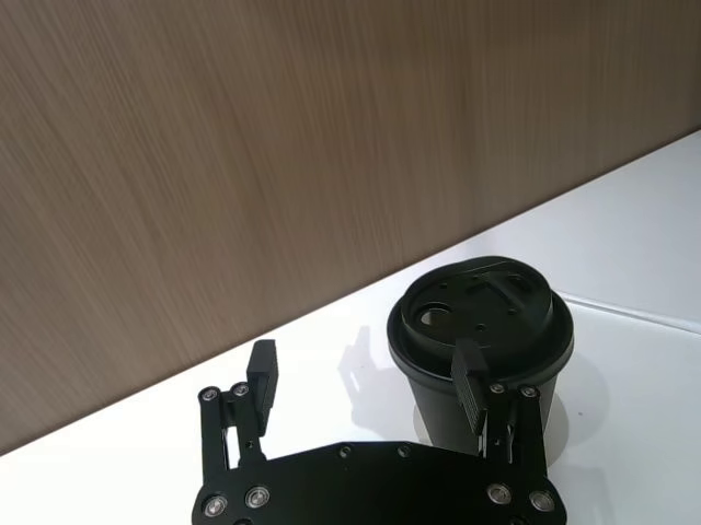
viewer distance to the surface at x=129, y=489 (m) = 0.283
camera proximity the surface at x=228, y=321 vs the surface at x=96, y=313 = surface at x=96, y=313
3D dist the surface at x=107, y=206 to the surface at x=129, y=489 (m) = 0.194
